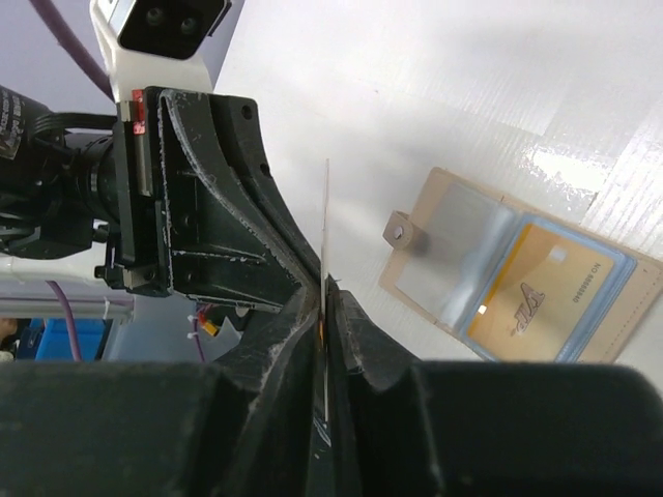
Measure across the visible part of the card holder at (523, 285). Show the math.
Actual size: about 16.9 cm
Edge pixels: (385, 228), (628, 335)
Apparent size = sqrt((628 - 385)^2 + (335 - 228)^2) = 266 px
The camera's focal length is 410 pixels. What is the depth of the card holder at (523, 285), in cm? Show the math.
Distance from the camera = focal length * actual size / apparent size = 410 * 16.9 / 266 = 26.0 cm
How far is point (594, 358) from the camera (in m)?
0.222
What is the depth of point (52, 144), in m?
0.213
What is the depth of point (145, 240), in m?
0.200
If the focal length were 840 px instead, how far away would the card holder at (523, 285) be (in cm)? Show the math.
Distance from the camera = focal length * actual size / apparent size = 840 * 16.9 / 266 = 53.4 cm
